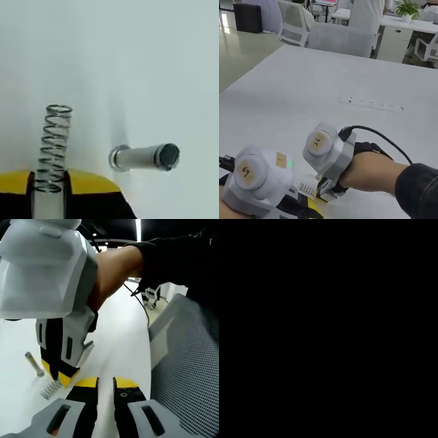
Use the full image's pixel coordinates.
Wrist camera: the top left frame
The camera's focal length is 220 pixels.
Q: what is distance of the point at (x=68, y=151) to the camera
[centimeters] Leave out the unit.
A: 13.3
Q: Depth to the point at (x=144, y=156), please. [centimeters] Leave out the unit.
A: 10.1
Q: From the camera's point of view, is the spring at (x=53, y=135) more than 7 cm away? Yes or no?
A: Yes.
Q: The point at (x=160, y=2) is how far from the camera (centimeters)? Leave out the unit.
A: 18.5
Q: Would the point at (x=207, y=91) be farther from the viewpoint than the point at (x=25, y=16)? Yes or no?
A: Yes.
